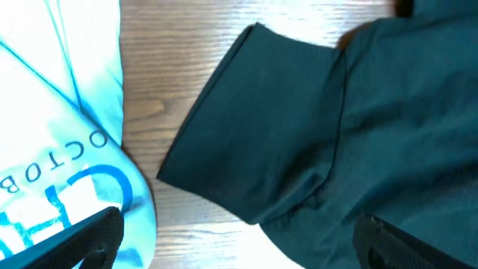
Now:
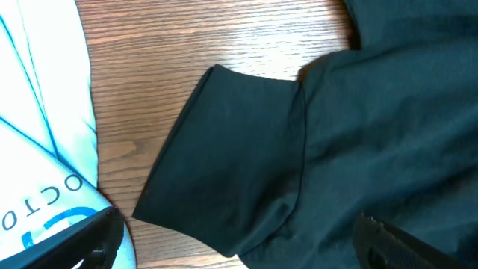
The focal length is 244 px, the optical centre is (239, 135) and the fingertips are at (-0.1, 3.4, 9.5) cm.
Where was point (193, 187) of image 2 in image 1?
[220, 152]
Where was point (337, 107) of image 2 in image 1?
[379, 78]
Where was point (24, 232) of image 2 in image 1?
[48, 185]
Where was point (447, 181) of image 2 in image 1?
out of view
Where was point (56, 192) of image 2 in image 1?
[80, 147]
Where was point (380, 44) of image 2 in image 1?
[432, 12]
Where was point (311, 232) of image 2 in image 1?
[339, 203]
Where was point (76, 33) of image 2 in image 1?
out of view
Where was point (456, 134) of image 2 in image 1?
out of view
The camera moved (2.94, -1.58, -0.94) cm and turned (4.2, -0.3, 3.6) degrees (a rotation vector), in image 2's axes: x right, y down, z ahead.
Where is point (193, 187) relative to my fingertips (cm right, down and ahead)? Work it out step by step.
Match in image 1: (220, 152)
Lens distortion: small
Corrected for the turn = (220, 152) rotated by (-4.2, 0.3, -3.6) degrees = (223, 171)
Parallax in x = 223 − 193 = 30 px
Pixels from centre = 223 − 239 = -16 px
Depth = (focal length × move right − pixels from centre × move ahead) ÷ parallax = (244 × 2.94 − (-16) × (-0.94)) ÷ 30 = (717.36 − 15.04) ÷ 30 = 702.32 ÷ 30 = 23.4 cm
Right of the camera = (x − centre x) × depth ÷ focal length = (193 − 239) × 23.4 ÷ 244 = -4.4 cm
Down from the camera = (y − centre y) × depth ÷ focal length = (187 − 135) × 23.4 ÷ 244 = 5.0 cm
From the fingertips = (right, down, depth) − fingertips = (-4.4, 5.0, 23.4) − (-0.1, 3.4, 9.5) = (-4.3, 1.6, 13.9) cm
Between the fingers? no
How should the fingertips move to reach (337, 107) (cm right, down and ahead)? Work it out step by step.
Match in image 1: (379, 78)
Lens distortion: small
Corrected for the turn = (379, 78) rotated by (-4.2, 0.3, -3.6) degrees = (375, 88)
Parallax in x = 375 − 337 = 38 px
Pixels from centre = 375 − 239 = 136 px
Depth = (focal length × move right − pixels from centre × move ahead) ÷ parallax = (244 × 2.94 − 136 × (-0.94)) ÷ 38 = (717.36 − (-127.84)) ÷ 38 = 845.2 ÷ 38 = 22.2 cm
Right of the camera = (x − centre x) × depth ÷ focal length = (337 − 239) × 22.2 ÷ 244 = 8.9 cm
Down from the camera = (y − centre y) × depth ÷ focal length = (107 − 135) × 22.2 ÷ 244 = -2.5 cm
From the fingertips = (right, down, depth) − fingertips = (8.9, -2.5, 22.2) − (-0.1, 3.4, 9.5) = (9.0, -5.9, 12.7) cm
Between the fingers? no
